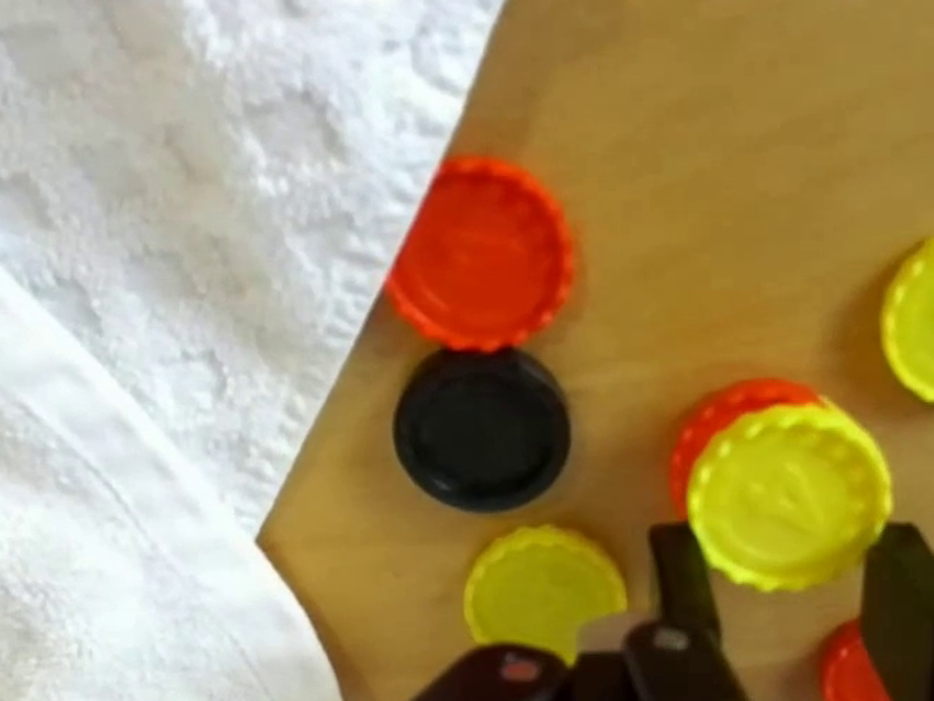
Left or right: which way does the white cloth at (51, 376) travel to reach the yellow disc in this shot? right
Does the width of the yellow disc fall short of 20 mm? no
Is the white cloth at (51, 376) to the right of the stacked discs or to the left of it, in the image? left
